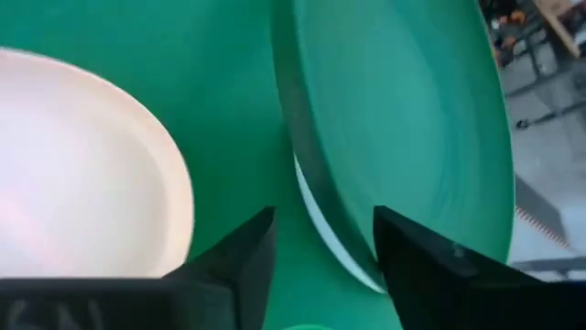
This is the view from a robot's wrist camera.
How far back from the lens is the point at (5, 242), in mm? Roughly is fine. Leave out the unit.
154
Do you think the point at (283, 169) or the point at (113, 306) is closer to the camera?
point at (113, 306)
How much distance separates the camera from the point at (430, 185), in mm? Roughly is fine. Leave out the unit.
201
